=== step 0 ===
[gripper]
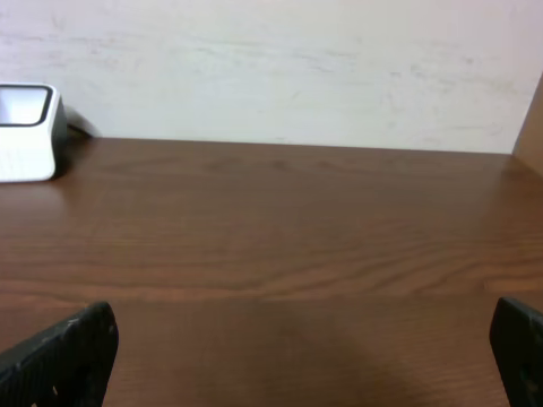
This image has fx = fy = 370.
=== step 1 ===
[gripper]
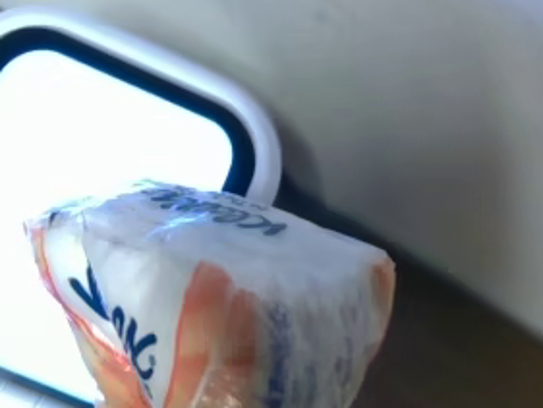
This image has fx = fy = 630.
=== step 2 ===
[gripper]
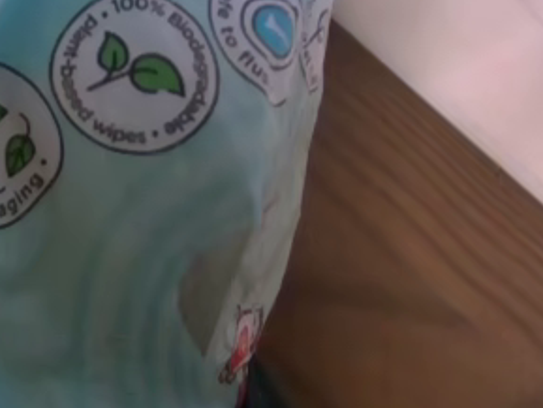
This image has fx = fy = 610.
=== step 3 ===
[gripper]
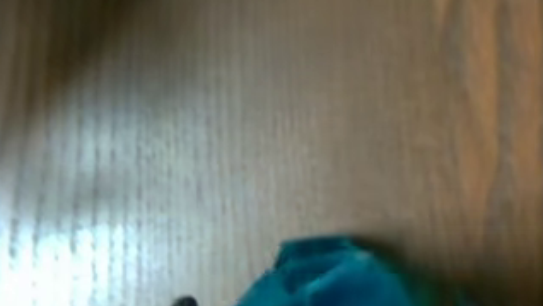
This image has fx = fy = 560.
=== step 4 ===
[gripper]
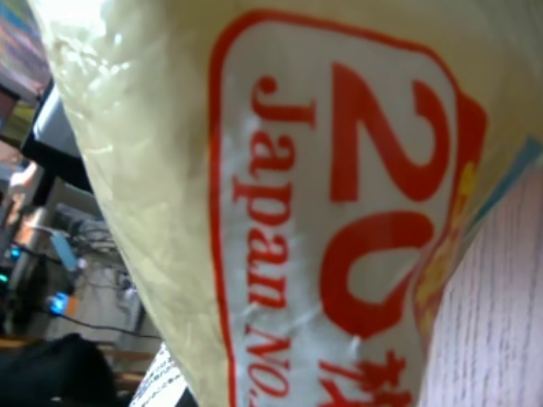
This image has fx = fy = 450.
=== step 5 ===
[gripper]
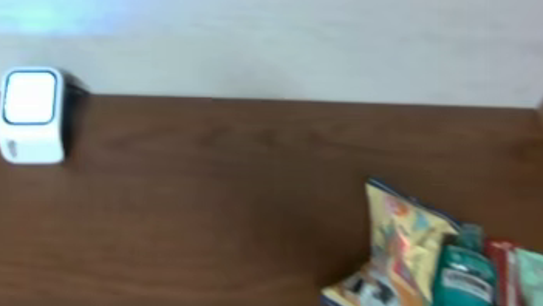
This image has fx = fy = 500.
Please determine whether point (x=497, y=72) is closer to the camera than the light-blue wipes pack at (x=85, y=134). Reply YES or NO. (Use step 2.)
NO
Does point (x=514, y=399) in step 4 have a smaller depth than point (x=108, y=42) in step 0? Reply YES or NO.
YES
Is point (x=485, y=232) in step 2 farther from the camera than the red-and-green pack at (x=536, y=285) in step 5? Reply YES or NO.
NO
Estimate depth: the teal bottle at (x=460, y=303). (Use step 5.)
24.9 inches
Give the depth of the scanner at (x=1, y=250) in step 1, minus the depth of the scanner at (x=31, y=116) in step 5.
-20.9 inches
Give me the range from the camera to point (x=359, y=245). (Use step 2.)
8.7 inches
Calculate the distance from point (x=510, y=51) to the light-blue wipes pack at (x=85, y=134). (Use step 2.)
6.7 inches
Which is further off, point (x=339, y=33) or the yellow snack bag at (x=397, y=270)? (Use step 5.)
point (x=339, y=33)
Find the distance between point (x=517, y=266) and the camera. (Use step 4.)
10.5 inches
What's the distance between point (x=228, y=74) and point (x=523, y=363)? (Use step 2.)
9.1 inches
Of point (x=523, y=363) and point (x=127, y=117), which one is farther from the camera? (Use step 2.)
point (x=523, y=363)
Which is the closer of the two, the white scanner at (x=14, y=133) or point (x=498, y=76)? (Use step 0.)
the white scanner at (x=14, y=133)
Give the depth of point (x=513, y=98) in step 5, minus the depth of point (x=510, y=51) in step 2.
26.4 inches
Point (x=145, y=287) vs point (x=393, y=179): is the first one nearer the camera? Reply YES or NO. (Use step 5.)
YES
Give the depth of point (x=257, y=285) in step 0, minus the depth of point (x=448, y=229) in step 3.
5.5 inches
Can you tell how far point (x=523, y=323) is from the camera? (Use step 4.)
9.9 inches
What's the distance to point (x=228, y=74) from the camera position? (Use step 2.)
3.2 inches
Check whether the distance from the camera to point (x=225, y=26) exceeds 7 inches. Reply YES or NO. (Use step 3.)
YES
